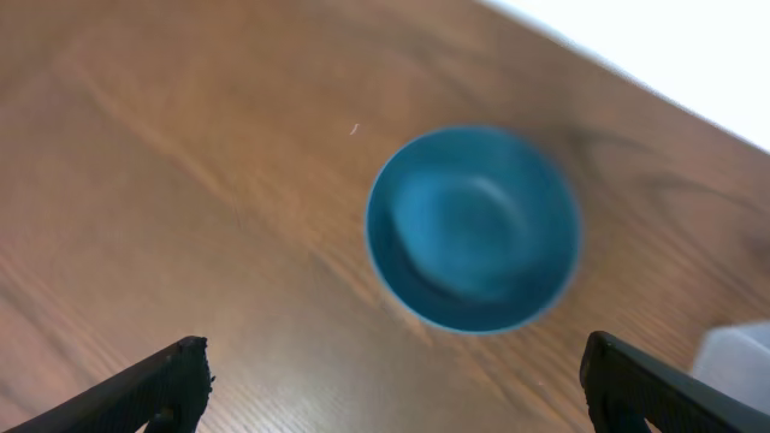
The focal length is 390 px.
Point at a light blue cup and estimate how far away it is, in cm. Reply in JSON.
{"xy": [474, 215], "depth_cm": 37.3}
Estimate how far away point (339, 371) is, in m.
0.336
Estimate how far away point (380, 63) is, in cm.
42.3
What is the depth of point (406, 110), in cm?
40.7
